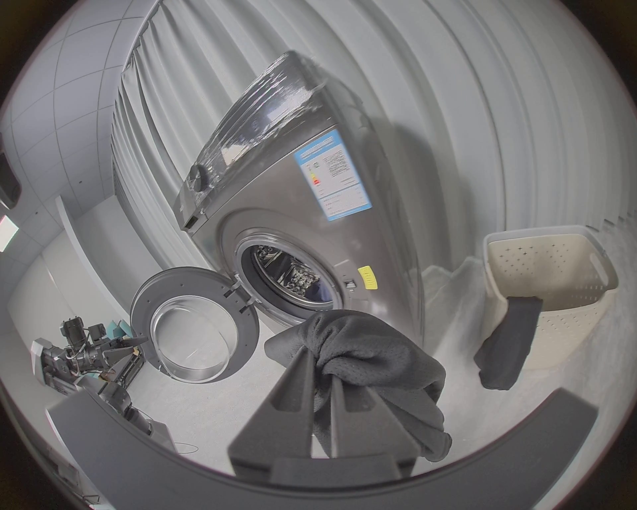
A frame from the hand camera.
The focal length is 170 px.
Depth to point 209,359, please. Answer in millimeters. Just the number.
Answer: 508
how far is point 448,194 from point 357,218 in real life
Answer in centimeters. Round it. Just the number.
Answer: 58
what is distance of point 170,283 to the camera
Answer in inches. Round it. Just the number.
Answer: 16
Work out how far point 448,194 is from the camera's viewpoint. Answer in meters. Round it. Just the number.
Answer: 0.56
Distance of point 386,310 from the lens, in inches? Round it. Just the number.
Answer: 13
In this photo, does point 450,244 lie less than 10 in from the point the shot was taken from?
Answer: no
